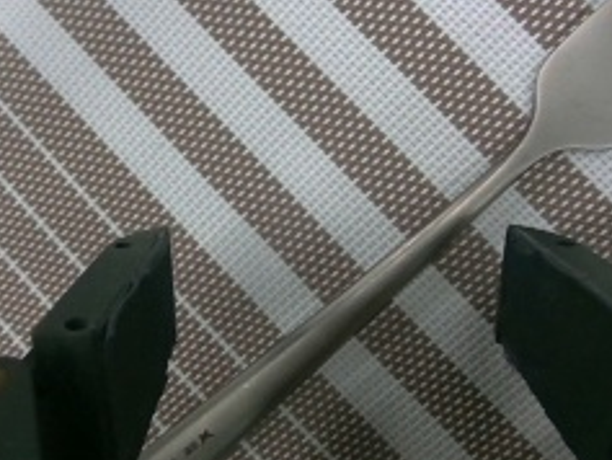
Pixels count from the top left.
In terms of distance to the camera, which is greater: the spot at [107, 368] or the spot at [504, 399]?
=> the spot at [504, 399]
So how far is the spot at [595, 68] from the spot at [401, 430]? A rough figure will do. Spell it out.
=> three inches
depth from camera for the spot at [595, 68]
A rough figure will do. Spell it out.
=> four inches
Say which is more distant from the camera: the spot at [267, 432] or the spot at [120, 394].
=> the spot at [267, 432]
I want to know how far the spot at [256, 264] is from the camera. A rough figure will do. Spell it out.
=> five inches
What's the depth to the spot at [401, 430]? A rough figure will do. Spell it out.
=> five inches
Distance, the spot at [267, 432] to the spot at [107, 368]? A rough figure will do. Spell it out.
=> three inches
